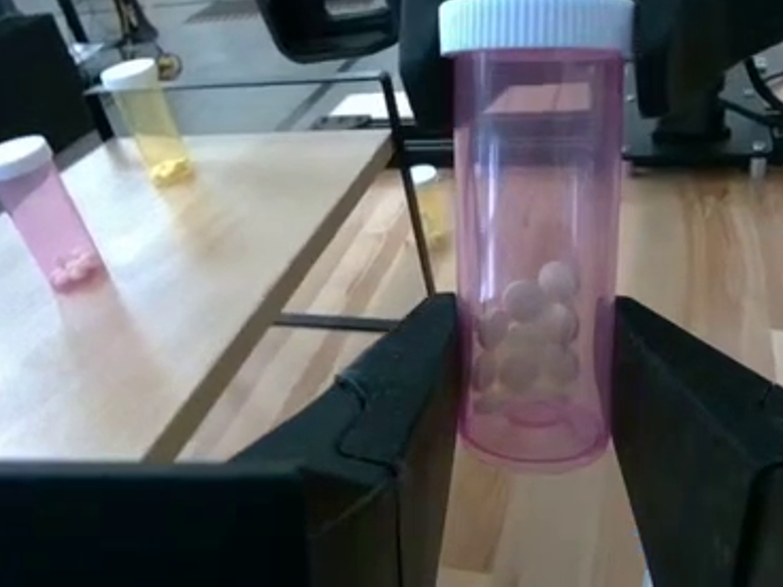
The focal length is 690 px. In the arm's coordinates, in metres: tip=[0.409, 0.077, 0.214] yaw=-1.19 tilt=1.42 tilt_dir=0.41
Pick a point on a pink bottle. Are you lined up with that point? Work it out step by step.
Pink bottle: pixel (539, 41)
Spot straight below the gripper: (542, 329)
Offset right in the picture ≈ 0.005 m
Offset up in the picture ≈ -0.002 m
Picture right, in the arm's axes = (cos(yaw), sin(yaw)) = (cos(-1.19), sin(-1.19)) = (0.372, -0.928)
Picture up, in the arm's axes = (-sin(yaw), cos(yaw)) = (0.928, 0.372)
Move = offset right × picture right + offset up × picture up = 0.005 × (0.372, -0.928) + (-0.002) × (0.928, 0.372) = (0.000, -0.005) m
Goal = tip + move = (0.409, 0.077) + (0.000, -0.005) = (0.409, 0.072) m
Length of the move = √(0.000² + (-0.005)²) = 0.005 m
Lined up (within 0.02 m)? 0.005 < 0.02, so yes
